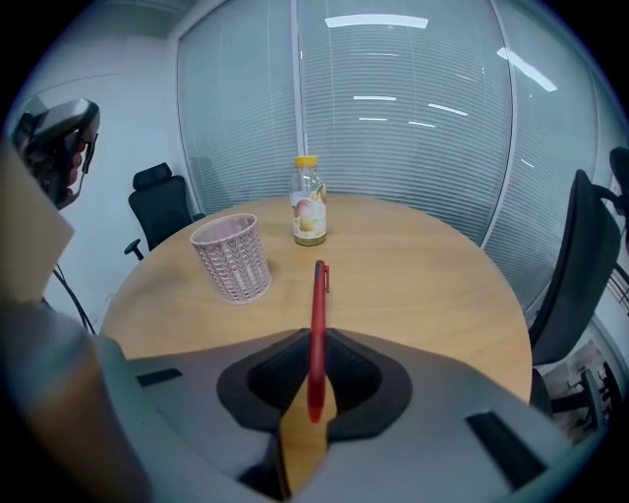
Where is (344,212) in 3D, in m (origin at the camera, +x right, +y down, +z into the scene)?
(0.096, -0.143, 0.494)

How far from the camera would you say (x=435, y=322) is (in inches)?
6.15

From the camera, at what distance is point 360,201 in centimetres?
61.9

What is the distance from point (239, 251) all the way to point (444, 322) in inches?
10.88

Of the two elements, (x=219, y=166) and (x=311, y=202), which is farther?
(x=219, y=166)

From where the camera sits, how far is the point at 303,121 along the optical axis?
2.011 feet

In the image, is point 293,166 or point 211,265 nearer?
point 211,265

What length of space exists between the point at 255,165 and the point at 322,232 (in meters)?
0.837

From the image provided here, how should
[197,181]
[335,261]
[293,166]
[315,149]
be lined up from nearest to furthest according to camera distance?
1. [335,261]
2. [315,149]
3. [293,166]
4. [197,181]

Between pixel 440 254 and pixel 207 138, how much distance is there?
1.454m

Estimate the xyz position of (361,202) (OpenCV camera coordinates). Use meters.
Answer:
(0.190, -0.220, 0.601)

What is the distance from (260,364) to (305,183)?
0.860 ft

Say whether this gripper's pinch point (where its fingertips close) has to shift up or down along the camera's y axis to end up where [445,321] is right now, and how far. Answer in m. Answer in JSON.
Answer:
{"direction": "down", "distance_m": 0.039}

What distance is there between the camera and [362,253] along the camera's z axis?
0.285 metres

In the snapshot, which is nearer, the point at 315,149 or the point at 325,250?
the point at 325,250

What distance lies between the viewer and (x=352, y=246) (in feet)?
1.020

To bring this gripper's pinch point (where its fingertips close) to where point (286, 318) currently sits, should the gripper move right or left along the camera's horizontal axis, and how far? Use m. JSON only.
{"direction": "left", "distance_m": 0.031}

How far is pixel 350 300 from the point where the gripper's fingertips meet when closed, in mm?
106

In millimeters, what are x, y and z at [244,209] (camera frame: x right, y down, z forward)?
(-320, -197, 604)

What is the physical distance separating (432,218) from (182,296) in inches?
28.56

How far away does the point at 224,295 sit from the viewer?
18.6cm

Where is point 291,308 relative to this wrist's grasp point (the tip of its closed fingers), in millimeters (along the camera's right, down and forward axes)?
(-26, 19, 81)

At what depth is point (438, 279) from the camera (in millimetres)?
218

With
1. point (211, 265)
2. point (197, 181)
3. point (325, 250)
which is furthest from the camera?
point (197, 181)

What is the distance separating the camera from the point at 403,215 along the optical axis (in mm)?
470

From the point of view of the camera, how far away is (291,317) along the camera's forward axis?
0.177 metres

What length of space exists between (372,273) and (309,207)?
16.1 centimetres
